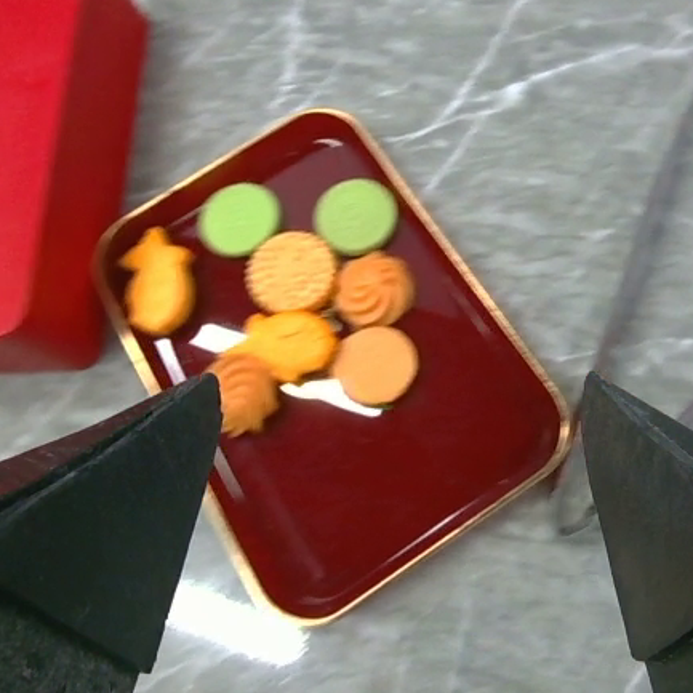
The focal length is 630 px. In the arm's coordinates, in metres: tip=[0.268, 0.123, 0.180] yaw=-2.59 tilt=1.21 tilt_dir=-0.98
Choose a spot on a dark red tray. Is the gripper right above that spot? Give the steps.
Dark red tray: at (340, 495)
Going straight down, the gripper lands at: (448, 465)
Error right in the picture ≈ -0.053 m
Error up in the picture ≈ -0.014 m
Picture right, in the arm's axes = (cos(yaw), sin(yaw)) = (cos(-2.59), sin(-2.59)) = (-0.852, -0.524)
Picture up, in the arm's axes = (-sin(yaw), cos(yaw)) = (0.524, -0.852)
Move = error right × picture right + error up × picture up = -0.053 × (-0.852, -0.524) + (-0.014) × (0.524, -0.852) = (0.038, 0.040) m
New position = tip + move = (0.268, 0.123) + (0.038, 0.040) = (0.306, 0.163) m
Length of the move = √(0.038² + 0.040²) = 0.055 m
Lined up (within 0.02 m)? 0.055 ≥ 0.02, so no
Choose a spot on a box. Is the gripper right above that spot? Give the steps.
Box: at (20, 37)
Going straight down, the gripper lands at: (448, 465)
Error right in the picture ≈ -0.222 m
Error up in the picture ≈ 0.218 m
Picture right, in the arm's axes = (cos(yaw), sin(yaw)) = (cos(-2.59), sin(-2.59)) = (-0.852, -0.524)
Picture up, in the arm's axes = (-sin(yaw), cos(yaw)) = (0.524, -0.852)
Move = error right × picture right + error up × picture up = -0.222 × (-0.852, -0.524) + 0.218 × (0.524, -0.852) = (0.303, -0.069) m
New position = tip + move = (0.268, 0.123) + (0.303, -0.069) = (0.571, 0.054) m
Length of the move = √(0.303² + (-0.069)²) = 0.311 m
Lined up (within 0.02 m)? 0.311 ≥ 0.02, so no
